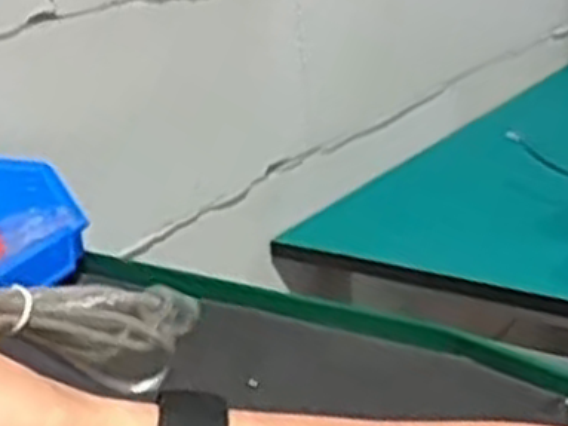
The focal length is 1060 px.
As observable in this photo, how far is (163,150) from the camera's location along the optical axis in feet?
3.177

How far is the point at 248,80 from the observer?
3.331 ft

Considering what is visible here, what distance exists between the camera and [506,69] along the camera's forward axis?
4.766 feet

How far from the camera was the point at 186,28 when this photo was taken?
3.107 ft

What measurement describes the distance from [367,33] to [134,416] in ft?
3.748

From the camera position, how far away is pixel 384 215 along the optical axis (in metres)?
1.059

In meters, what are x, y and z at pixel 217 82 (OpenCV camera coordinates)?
(-0.062, -0.122, 0.987)

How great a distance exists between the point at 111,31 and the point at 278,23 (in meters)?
0.202

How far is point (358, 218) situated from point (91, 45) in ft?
1.091

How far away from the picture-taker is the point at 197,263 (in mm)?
959

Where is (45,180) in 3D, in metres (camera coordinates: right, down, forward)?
(-0.149, -0.021, 0.675)

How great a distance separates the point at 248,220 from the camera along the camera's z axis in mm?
991

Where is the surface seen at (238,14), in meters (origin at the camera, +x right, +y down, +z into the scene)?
(-0.042, -0.185, 0.982)

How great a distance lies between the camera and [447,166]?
1161mm

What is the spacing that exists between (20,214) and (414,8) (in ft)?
2.843

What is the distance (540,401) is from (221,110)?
22.48 inches

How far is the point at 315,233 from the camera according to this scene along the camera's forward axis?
103.4cm
